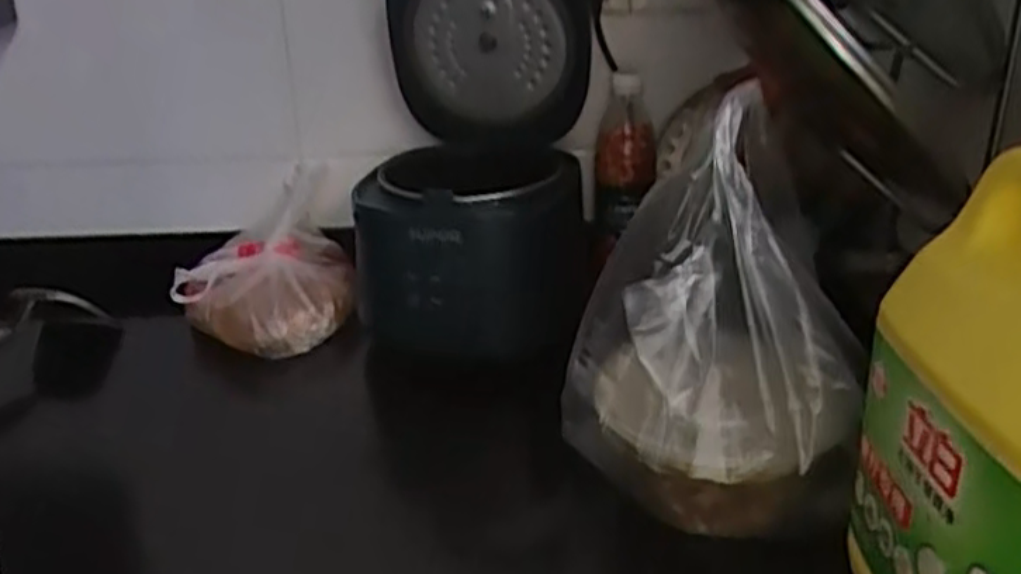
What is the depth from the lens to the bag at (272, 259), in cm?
89.9
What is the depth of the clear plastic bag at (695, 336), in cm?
59.9
